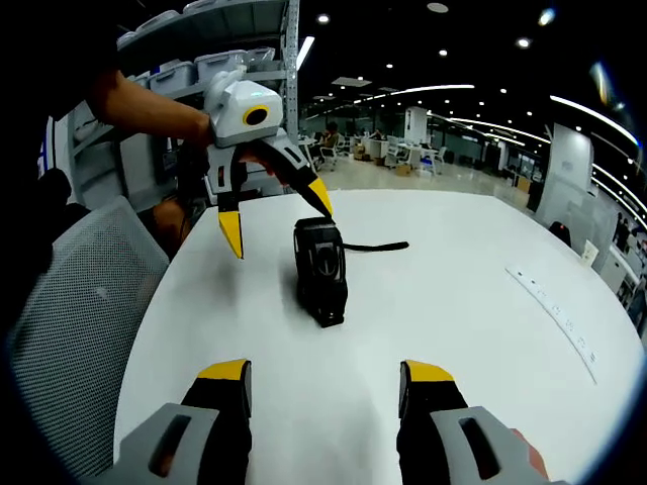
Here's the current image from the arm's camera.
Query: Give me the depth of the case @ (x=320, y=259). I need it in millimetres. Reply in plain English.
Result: Maybe 197 mm.
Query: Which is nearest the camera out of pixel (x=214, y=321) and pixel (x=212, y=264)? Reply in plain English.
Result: Pixel (x=214, y=321), by the look of it.
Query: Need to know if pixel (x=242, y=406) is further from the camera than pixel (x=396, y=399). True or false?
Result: False.
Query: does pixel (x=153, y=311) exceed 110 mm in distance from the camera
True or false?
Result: True.
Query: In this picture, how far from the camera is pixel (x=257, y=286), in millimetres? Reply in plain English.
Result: Around 262 mm.
